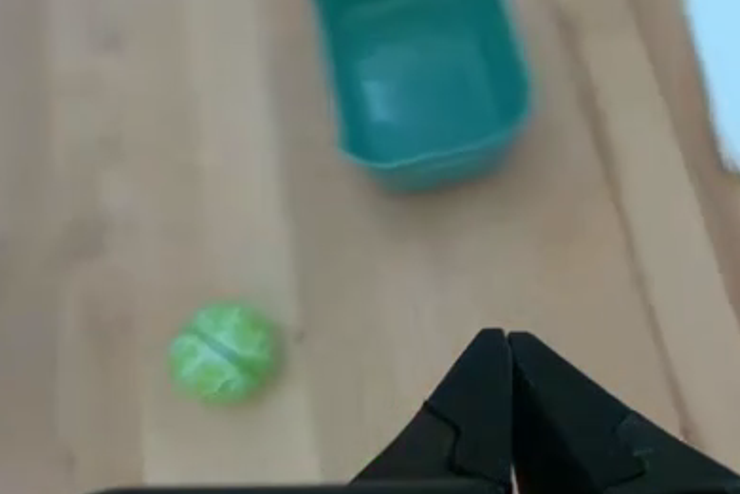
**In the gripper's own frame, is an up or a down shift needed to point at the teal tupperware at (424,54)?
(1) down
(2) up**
2

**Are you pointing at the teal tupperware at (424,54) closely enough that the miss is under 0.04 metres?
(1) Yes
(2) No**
2

